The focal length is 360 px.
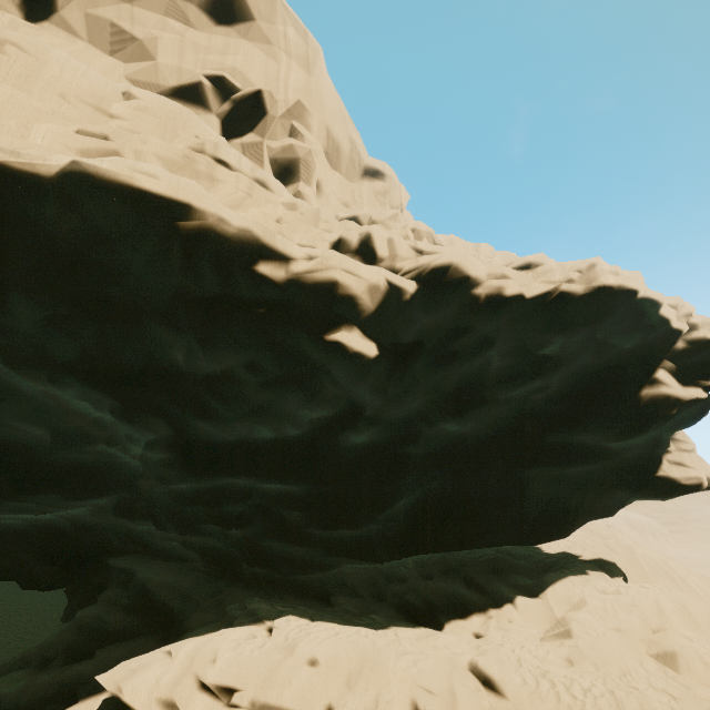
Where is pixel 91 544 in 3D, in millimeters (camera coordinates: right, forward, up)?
(-9805, 13211, -7039)

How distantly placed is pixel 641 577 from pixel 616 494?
3.96 metres

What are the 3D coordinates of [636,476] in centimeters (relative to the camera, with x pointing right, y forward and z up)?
(958, 1209, -414)

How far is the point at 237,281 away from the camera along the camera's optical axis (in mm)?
6598

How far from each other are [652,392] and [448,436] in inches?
232

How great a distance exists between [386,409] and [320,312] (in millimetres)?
3642

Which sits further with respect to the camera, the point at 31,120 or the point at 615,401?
the point at 615,401

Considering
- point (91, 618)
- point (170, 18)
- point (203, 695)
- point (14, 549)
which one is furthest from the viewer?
point (170, 18)

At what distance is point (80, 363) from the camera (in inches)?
278

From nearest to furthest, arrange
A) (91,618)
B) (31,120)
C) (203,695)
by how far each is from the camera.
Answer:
(203,695) < (31,120) < (91,618)

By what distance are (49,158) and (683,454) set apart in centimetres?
1881

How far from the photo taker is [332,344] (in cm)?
709

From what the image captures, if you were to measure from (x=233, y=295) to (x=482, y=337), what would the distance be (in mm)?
5877

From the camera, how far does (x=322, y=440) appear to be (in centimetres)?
928

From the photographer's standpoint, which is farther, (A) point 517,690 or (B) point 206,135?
(B) point 206,135

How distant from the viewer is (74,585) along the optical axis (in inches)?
511

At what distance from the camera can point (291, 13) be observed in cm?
2034

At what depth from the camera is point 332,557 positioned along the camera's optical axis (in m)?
11.2

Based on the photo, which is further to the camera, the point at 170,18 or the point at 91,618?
the point at 170,18

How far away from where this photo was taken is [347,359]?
24.4 feet

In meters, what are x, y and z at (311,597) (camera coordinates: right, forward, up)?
(-1.46, 11.79, -8.05)

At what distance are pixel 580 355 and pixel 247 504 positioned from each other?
1015 cm

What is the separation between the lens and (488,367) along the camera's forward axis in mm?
9703
